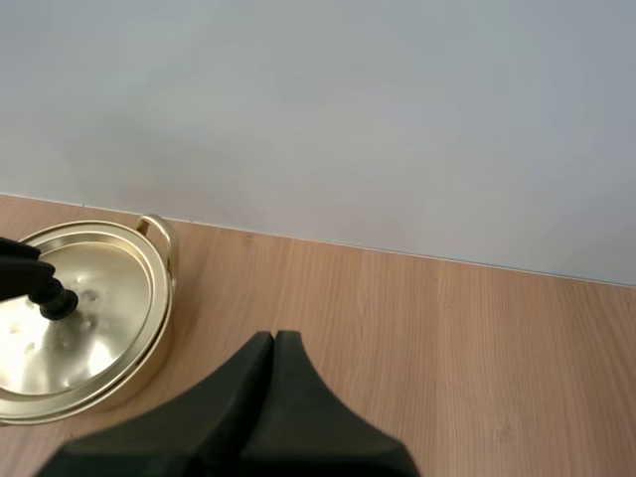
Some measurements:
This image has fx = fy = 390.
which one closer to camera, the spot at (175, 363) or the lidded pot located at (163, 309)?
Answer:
The lidded pot located at (163, 309)
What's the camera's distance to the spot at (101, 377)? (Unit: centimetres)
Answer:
28.5 cm
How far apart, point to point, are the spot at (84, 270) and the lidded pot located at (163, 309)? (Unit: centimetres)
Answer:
8.6 cm
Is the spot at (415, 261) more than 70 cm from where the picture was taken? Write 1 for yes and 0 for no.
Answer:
0
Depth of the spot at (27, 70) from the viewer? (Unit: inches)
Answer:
12.1 in
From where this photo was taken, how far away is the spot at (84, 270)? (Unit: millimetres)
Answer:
334 mm
